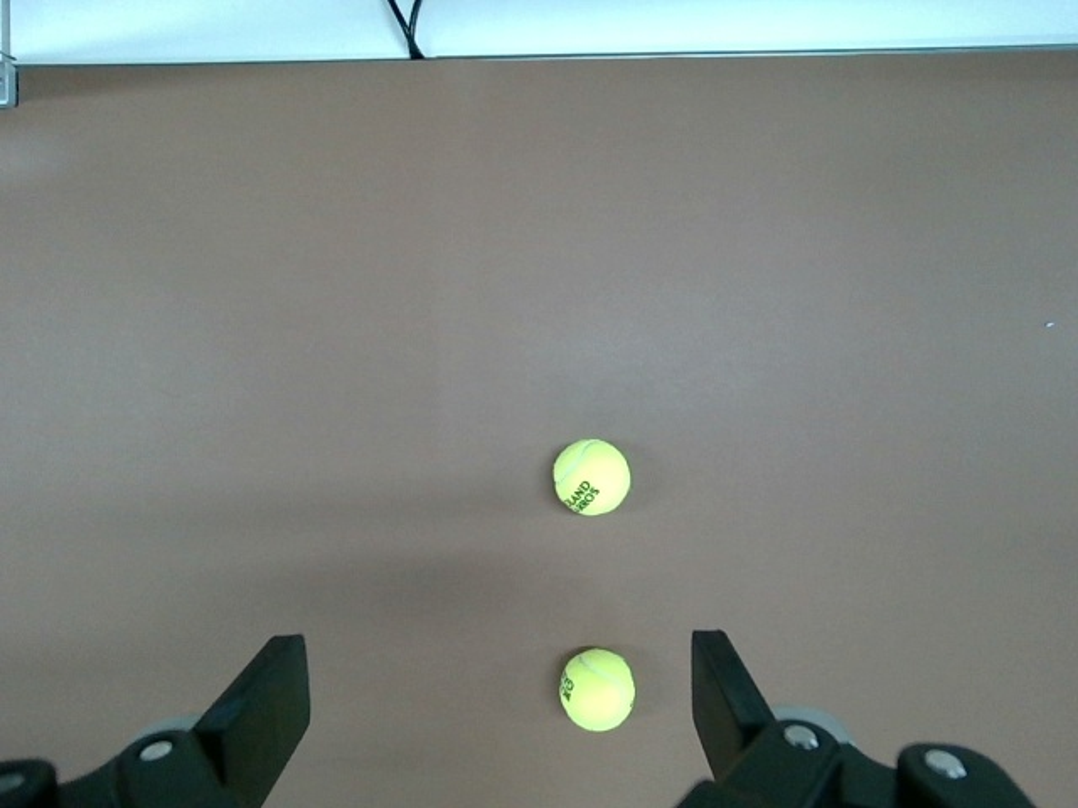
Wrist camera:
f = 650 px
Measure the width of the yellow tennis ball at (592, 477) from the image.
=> approx. 66 mm
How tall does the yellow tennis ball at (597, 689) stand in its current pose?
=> approx. 59 mm
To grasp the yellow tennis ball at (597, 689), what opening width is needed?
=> approx. 65 mm
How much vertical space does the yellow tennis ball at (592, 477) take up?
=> approx. 54 mm
